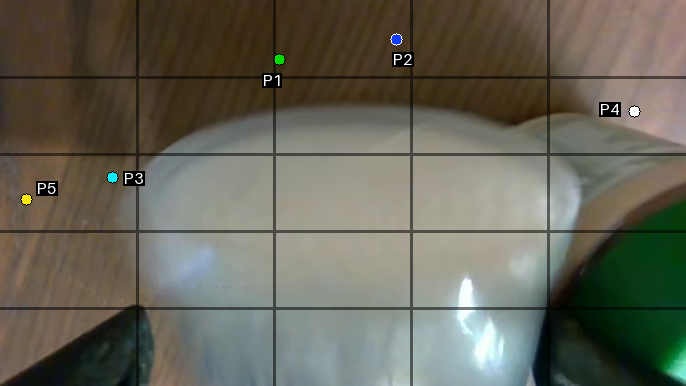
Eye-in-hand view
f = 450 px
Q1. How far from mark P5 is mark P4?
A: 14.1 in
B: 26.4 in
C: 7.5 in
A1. C

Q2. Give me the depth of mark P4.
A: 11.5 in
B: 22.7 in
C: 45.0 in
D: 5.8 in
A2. D

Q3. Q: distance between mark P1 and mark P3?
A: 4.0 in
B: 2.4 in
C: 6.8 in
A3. B

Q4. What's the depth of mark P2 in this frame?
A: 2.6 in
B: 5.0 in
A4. B

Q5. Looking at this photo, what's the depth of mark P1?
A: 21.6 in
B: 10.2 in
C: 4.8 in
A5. C

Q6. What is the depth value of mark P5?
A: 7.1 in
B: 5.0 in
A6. B

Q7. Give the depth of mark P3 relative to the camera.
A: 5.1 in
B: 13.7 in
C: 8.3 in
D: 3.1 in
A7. A

